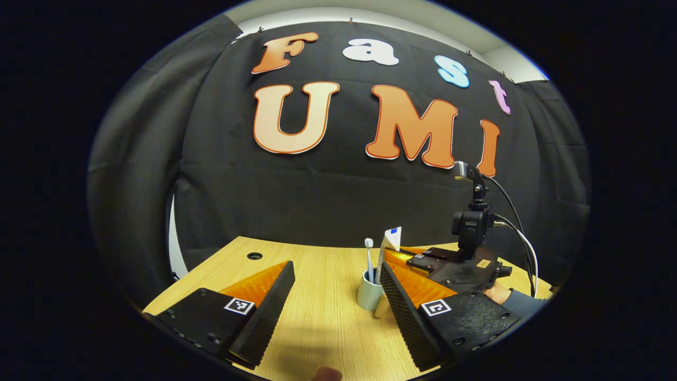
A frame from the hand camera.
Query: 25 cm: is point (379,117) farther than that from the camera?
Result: Yes
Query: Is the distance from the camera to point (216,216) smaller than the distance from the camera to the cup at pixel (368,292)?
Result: No
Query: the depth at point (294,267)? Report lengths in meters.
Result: 0.493 m or so.
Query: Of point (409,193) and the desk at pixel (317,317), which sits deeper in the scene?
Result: Point (409,193), by depth.
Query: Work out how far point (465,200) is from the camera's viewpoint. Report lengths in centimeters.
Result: Depth: 64.6 cm.
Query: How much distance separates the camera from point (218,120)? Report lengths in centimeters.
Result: Its depth is about 53.4 cm.
